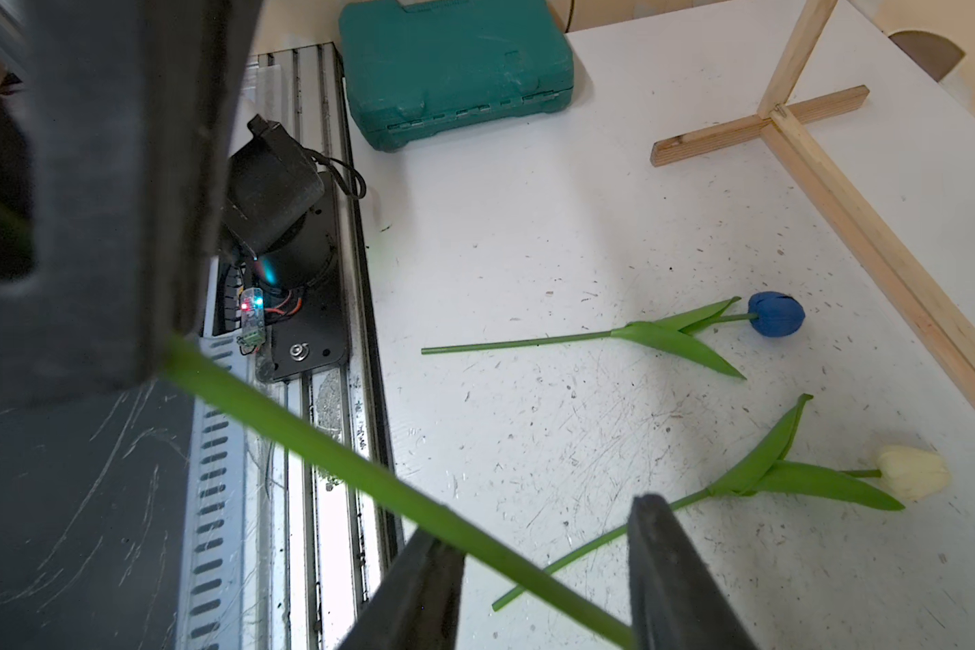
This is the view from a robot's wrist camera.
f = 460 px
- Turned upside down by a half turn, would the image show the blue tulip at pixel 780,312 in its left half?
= yes
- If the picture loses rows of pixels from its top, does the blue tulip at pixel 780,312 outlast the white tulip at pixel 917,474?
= no
